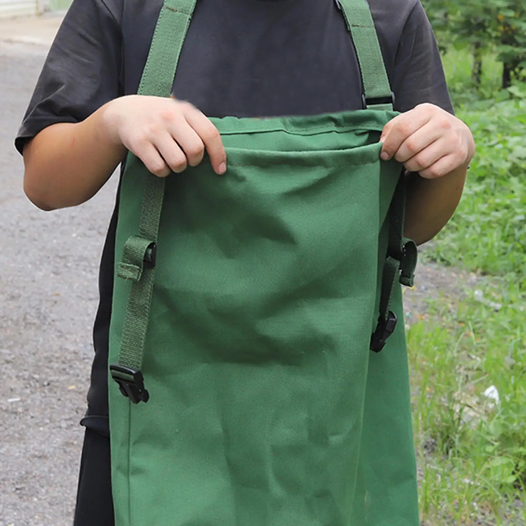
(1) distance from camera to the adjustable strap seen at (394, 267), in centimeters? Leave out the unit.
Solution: 160.5
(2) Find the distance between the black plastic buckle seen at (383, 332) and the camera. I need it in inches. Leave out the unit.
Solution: 63.8
